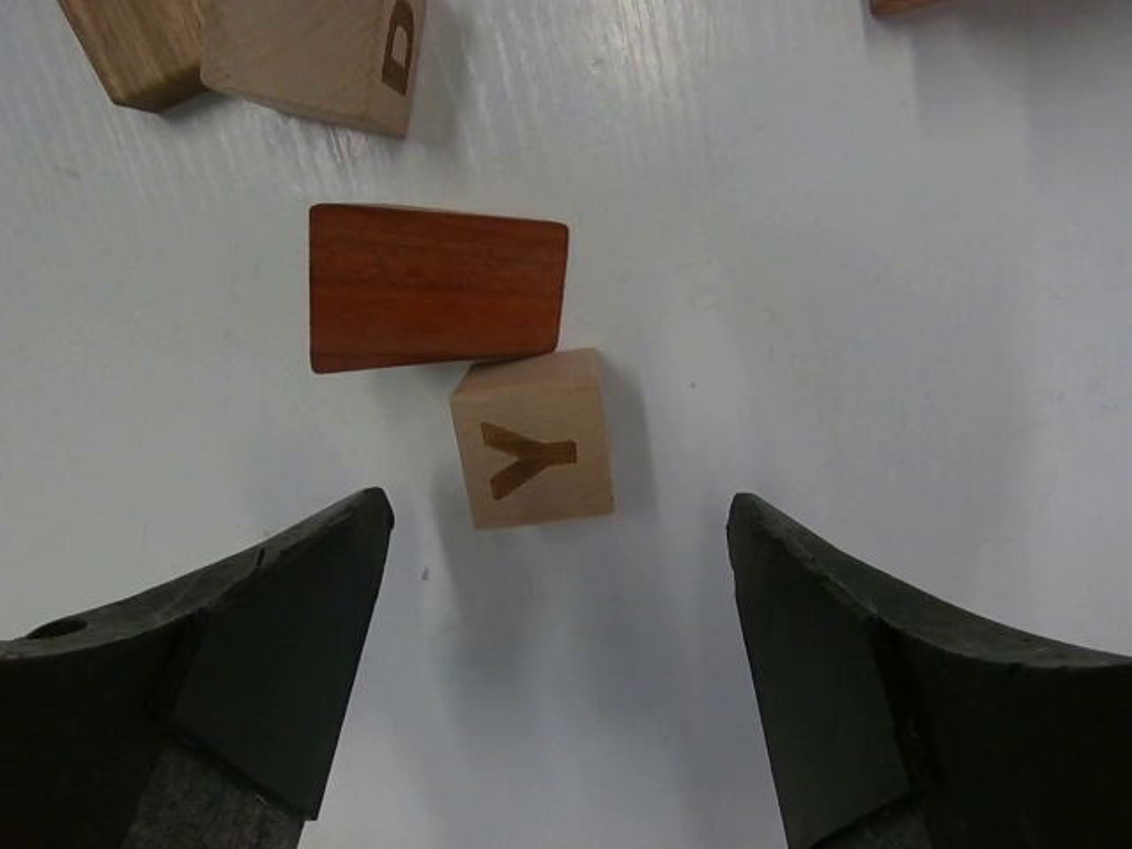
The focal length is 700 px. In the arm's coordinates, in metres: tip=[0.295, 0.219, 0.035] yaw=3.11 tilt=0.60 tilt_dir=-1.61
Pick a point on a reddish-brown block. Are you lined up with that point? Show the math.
Reddish-brown block: pixel (414, 287)
Going straight down, the gripper lands at: (555, 506)
Error right in the picture ≈ -0.026 m
Error up in the picture ≈ 0.047 m
Picture right, in the arm's axes = (cos(yaw), sin(yaw)) = (cos(3.11), sin(3.11)) = (-1.000, 0.032)
Picture up, in the arm's axes = (-sin(yaw), cos(yaw)) = (-0.032, -1.000)
Move = error right × picture right + error up × picture up = -0.026 × (-1.000, 0.032) + 0.047 × (-0.032, -1.000) = (0.024, -0.048) m
New position = tip + move = (0.295, 0.219) + (0.024, -0.048) = (0.319, 0.171) m
Length of the move = √(0.024² + (-0.048)²) = 0.054 m
Lined up (within 0.02 m)? 0.054 ≥ 0.02, so no
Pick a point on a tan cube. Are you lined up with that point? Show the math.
Tan cube: pixel (527, 416)
Going straight down, the gripper lands at: (555, 506)
Error right in the picture ≈ -0.005 m
Error up in the picture ≈ 0.022 m
Picture right, in the arm's axes = (cos(yaw), sin(yaw)) = (cos(3.11), sin(3.11)) = (-1.000, 0.032)
Picture up, in the arm's axes = (-sin(yaw), cos(yaw)) = (-0.032, -1.000)
Move = error right × picture right + error up × picture up = -0.005 × (-1.000, 0.032) + 0.022 × (-0.032, -1.000) = (0.004, -0.022) m
New position = tip + move = (0.295, 0.219) + (0.004, -0.022) = (0.299, 0.197) m
Length of the move = √(0.004² + (-0.022)²) = 0.022 m
Lined up (within 0.02 m)? 0.022 ≥ 0.02, so no
